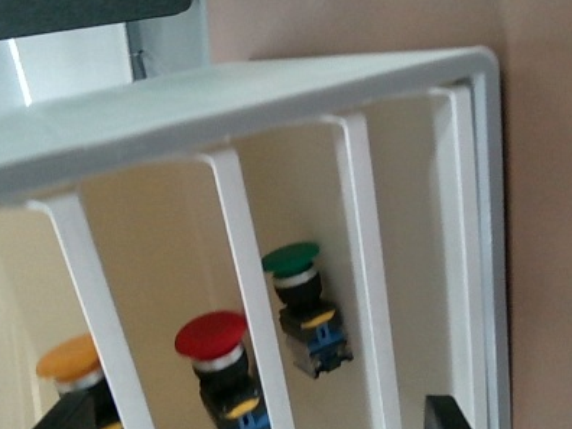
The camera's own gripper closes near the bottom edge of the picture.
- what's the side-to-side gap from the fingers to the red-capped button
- 3.5 cm left.
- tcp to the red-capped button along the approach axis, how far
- About 12.5 cm.
